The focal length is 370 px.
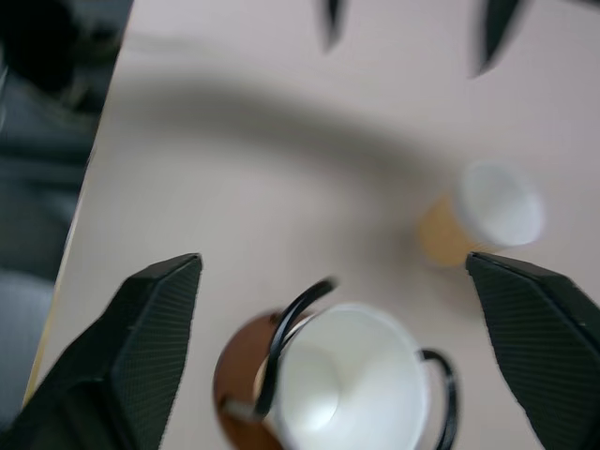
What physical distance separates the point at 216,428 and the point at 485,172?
28.3 centimetres

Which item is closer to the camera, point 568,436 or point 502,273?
point 568,436

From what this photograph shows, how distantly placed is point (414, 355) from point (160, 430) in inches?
6.11

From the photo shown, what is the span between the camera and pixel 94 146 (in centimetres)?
30.5

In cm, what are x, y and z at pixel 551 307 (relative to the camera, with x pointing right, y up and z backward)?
(4.9, -1.6, -6.9)

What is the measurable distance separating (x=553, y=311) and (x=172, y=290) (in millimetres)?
76

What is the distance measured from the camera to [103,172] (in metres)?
0.30

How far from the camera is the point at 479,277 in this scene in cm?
9.9

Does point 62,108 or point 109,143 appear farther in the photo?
point 62,108

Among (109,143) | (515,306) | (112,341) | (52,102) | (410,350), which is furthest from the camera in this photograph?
(52,102)

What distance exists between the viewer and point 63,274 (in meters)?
0.26

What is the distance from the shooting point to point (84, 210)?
282 millimetres

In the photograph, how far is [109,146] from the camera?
1.012 feet

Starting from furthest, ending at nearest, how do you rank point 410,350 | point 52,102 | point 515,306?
point 52,102, point 410,350, point 515,306

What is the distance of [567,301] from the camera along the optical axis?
0.07 meters

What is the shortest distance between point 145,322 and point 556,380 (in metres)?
0.08

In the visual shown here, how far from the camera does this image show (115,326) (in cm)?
6.4

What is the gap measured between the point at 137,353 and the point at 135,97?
1.073 ft

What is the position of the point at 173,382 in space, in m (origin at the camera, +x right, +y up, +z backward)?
(-0.026, -0.034, -0.079)

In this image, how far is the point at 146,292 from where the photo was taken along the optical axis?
7.2cm

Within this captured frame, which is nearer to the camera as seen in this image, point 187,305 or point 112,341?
point 112,341

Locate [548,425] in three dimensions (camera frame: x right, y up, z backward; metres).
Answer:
(0.049, -0.039, -0.071)

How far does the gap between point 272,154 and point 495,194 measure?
7.79 inches
